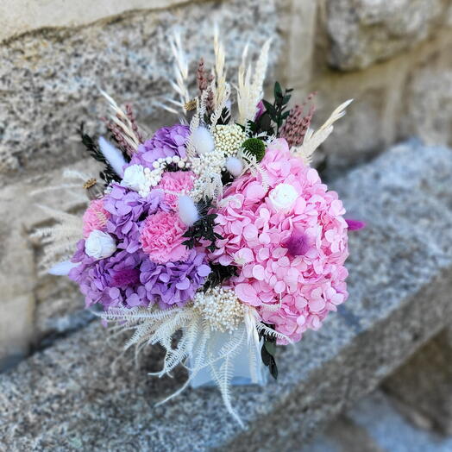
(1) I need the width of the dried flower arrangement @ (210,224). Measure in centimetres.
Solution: 29.7 centimetres
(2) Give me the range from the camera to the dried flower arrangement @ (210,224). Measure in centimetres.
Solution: 73.4 centimetres
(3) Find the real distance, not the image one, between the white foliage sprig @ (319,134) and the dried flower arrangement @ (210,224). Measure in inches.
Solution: 6.2 inches
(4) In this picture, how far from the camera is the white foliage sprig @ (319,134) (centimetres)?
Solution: 78.8 centimetres
